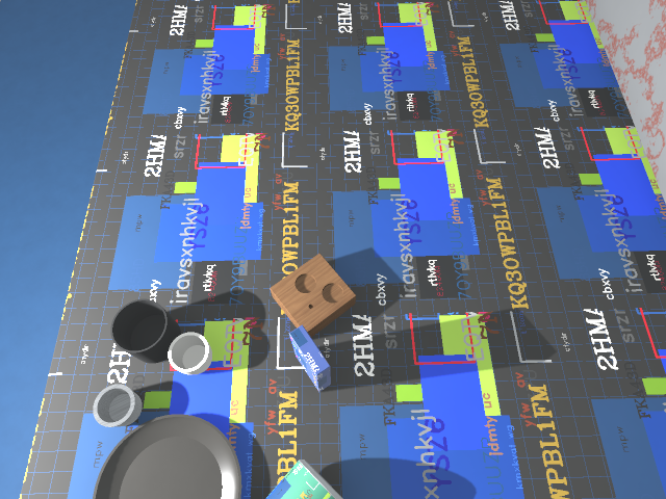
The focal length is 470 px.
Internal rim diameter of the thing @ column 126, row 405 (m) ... 0.040
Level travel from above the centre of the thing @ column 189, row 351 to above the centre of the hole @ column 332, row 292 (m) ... 0.197
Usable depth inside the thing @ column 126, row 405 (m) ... 0.026
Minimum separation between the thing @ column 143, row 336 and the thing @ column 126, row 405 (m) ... 0.035
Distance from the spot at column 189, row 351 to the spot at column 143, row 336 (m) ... 0.067
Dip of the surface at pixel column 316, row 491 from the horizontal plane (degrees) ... 0
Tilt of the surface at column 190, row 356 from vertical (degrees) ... 89
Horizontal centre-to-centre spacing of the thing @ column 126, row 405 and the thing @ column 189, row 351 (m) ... 0.104
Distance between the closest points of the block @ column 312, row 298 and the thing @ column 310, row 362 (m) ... 0.011
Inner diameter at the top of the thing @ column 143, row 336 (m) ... 0.064
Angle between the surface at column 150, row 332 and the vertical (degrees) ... 90
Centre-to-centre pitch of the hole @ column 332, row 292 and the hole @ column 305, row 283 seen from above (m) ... 0.039
